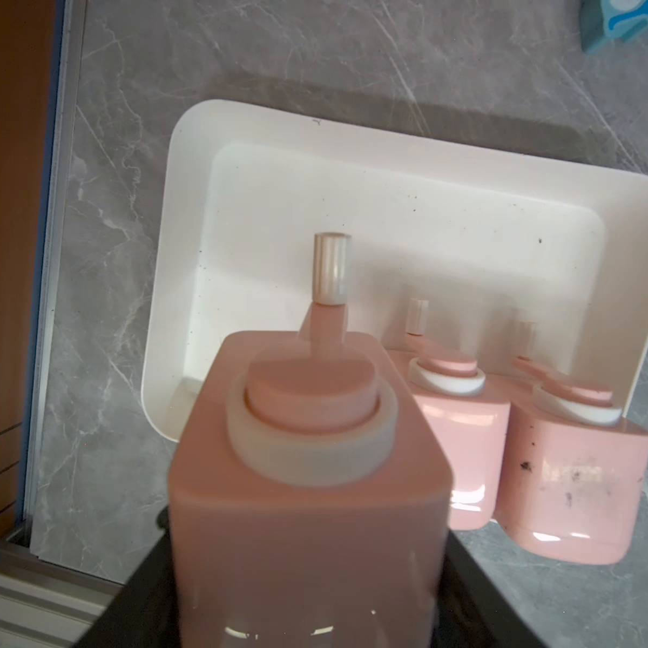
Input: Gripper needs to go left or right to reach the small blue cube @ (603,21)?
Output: right
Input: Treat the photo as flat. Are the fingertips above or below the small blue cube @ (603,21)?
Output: below
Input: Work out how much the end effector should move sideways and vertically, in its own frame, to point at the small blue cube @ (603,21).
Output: right 156 mm, up 133 mm
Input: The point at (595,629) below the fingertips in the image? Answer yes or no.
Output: yes
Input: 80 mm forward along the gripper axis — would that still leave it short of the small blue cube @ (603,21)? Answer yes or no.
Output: yes
